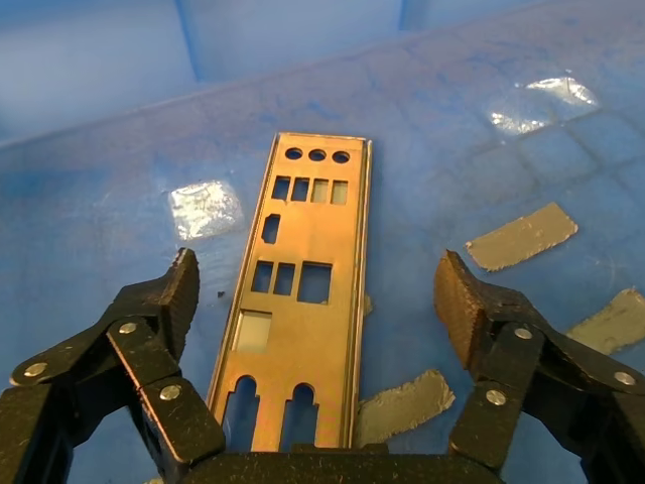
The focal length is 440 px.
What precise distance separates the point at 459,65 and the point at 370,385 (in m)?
0.186

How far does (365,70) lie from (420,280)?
0.135m

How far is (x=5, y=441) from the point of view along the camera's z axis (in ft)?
0.242

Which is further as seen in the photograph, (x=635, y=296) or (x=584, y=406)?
(x=635, y=296)

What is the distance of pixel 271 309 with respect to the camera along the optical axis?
0.160 m

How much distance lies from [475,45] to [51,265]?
0.247m

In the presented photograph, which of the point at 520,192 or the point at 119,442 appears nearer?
the point at 119,442

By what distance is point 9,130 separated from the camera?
8.56 inches

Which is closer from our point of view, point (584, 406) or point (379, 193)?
point (584, 406)

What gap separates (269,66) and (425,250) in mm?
140

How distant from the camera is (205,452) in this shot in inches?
2.89

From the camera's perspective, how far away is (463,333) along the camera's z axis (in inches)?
5.37

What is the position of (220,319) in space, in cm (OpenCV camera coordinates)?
(-3.8, 2.9, 16.1)

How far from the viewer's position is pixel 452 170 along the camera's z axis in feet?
0.660

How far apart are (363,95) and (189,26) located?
0.094 metres

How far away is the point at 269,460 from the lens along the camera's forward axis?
0.070 meters

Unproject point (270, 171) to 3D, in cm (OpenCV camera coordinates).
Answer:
(-2.4, -3.2, 19.9)

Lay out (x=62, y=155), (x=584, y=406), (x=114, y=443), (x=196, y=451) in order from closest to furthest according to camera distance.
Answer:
(x=196, y=451) → (x=584, y=406) → (x=114, y=443) → (x=62, y=155)

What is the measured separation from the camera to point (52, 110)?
0.218m

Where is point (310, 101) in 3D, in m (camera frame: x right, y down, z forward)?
(-0.006, -0.074, 0.232)

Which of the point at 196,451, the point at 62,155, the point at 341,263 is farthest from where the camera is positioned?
the point at 62,155

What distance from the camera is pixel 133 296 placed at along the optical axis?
4.89 inches

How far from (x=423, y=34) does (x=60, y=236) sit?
0.225m
